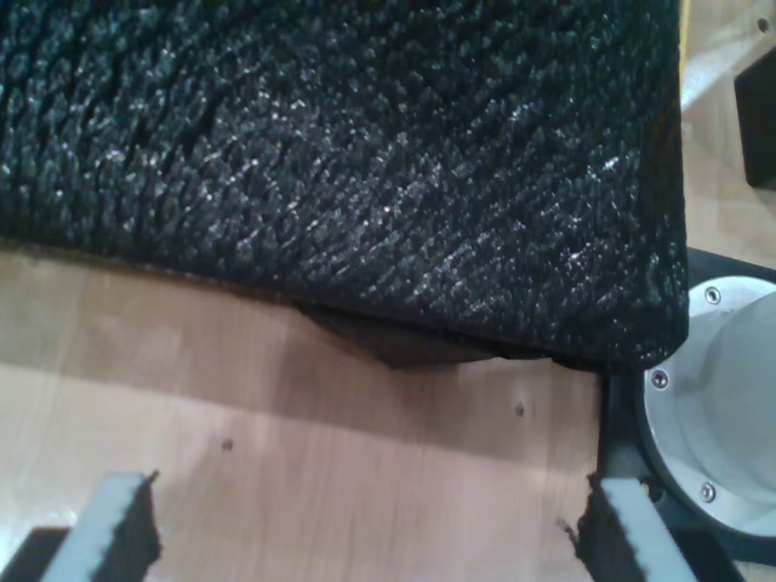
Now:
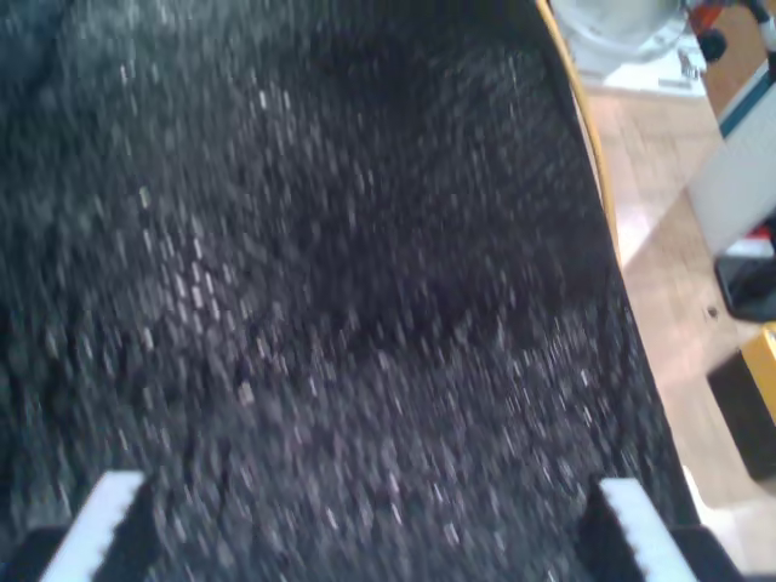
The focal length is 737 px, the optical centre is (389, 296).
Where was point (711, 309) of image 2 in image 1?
[761, 21]
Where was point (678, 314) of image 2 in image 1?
[726, 18]
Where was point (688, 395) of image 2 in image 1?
[710, 93]
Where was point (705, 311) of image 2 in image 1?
[755, 21]
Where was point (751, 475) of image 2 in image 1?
[747, 181]
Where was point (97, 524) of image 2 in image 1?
on the gripper
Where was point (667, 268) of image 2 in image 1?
out of view
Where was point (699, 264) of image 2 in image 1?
out of view
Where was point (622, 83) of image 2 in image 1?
out of view
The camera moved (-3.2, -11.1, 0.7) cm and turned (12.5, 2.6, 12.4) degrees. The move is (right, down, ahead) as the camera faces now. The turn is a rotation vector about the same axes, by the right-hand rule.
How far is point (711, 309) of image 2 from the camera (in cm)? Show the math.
Match in image 1: (761, 21)
Lens distortion: small
Without the rotation = (761, 21) rotated by (-12.5, -2.6, -12.4) degrees = (653, 133)
Disparity in y = 133 - 309 = -176 px
Pixels from centre = 133 - 296 = -163 px
Depth = (focal length * move down - pixels from centre * move ahead) / disparity = (737 * (-11.1) - (-163) * 0.7) / (-176) = (-8180.7 - (-114.1)) / (-176) = -8066.6 / (-176) = 45.8 cm
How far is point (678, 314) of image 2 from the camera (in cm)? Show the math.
Match in image 1: (726, 18)
Lens distortion: small
Without the rotation = (726, 18) rotated by (-12.5, -2.6, -12.4) degrees = (622, 136)
Disparity in y = 136 - 314 = -178 px
Pixels from centre = 136 - 296 = -160 px
Depth = (focal length * move down - pixels from centre * move ahead) / disparity = (737 * (-11.1) - (-160) * 0.7) / (-178) = (-8180.7 - (-112)) / (-178) = -8068.7 / (-178) = 45.3 cm
